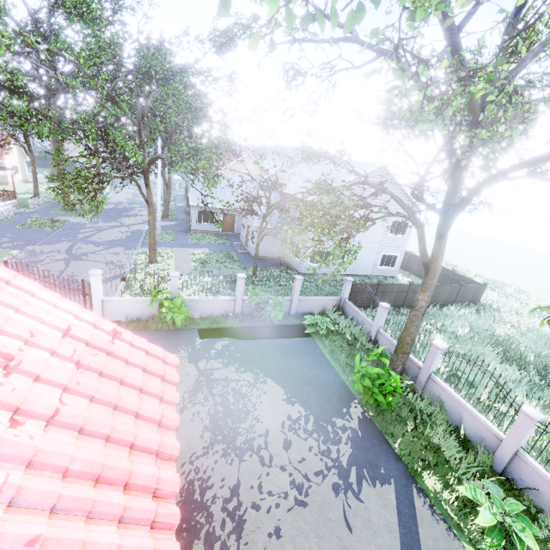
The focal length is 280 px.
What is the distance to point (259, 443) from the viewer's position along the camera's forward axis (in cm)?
855

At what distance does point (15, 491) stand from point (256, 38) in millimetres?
4822

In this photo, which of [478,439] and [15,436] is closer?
[15,436]

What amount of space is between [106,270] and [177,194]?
43.1m

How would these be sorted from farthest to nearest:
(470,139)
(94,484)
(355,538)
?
(355,538)
(470,139)
(94,484)

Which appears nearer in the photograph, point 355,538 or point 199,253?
point 355,538

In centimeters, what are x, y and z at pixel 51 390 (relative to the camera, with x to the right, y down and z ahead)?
(-313, 162, 385)

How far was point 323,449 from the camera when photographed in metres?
8.66

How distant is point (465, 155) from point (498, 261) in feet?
160

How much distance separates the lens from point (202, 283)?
18000 mm

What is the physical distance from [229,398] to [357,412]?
15.8ft

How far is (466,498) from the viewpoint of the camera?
25.8ft

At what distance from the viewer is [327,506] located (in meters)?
7.19

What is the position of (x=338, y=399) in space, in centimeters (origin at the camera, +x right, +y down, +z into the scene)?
(247, 486, 1077)

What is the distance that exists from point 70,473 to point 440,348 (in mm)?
11538

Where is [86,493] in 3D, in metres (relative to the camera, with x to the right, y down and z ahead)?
(-2.17, 2.51, 3.16)

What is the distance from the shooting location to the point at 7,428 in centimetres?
312

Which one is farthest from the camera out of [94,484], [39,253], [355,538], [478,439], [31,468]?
[39,253]

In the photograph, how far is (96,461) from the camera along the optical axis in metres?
3.49

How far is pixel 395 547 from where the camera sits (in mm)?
6586

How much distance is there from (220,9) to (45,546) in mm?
4898

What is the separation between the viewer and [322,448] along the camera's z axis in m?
8.72

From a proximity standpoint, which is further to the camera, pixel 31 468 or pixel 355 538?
pixel 355 538
